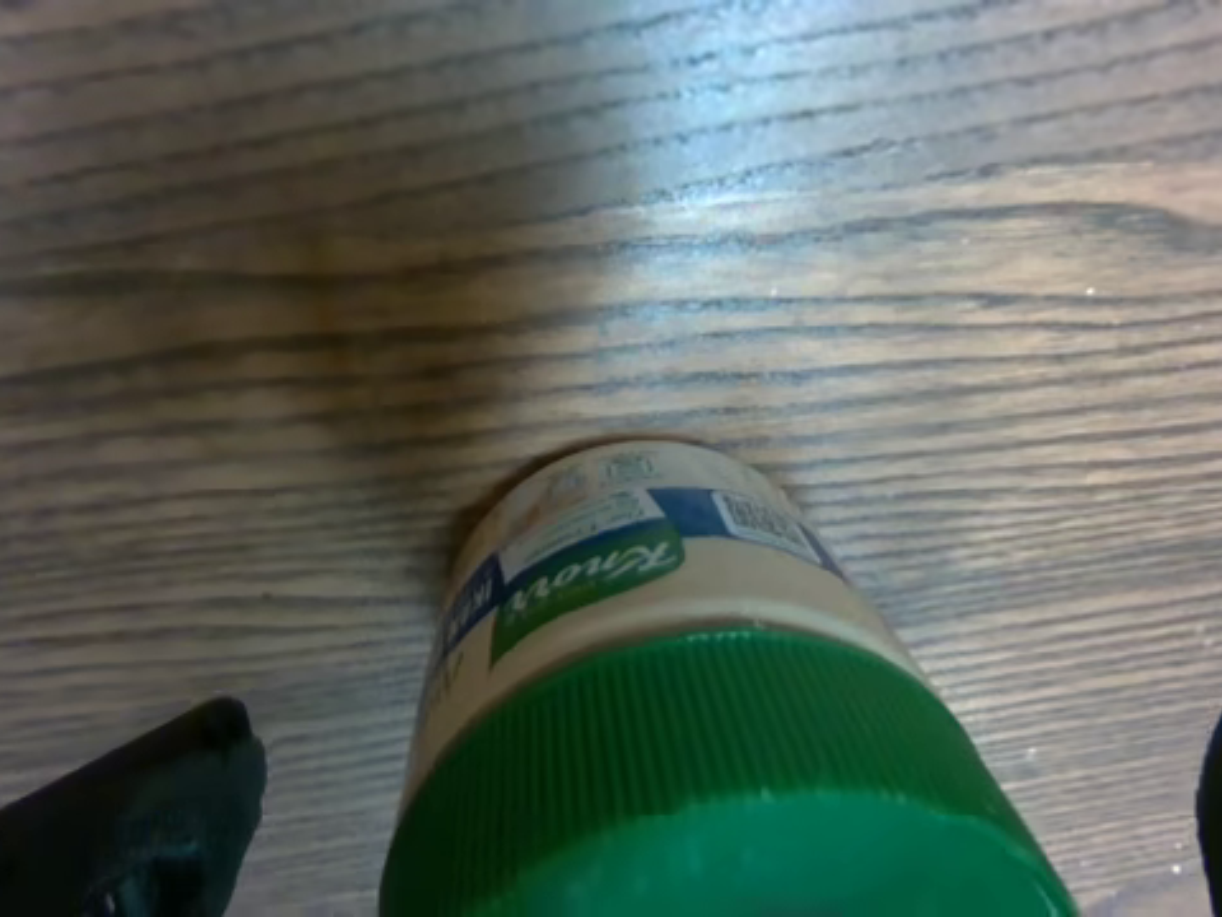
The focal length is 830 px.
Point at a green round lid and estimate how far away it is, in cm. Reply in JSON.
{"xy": [721, 775], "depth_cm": 6.5}
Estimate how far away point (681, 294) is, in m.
0.132
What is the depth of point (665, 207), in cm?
12.7
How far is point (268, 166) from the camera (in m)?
0.117
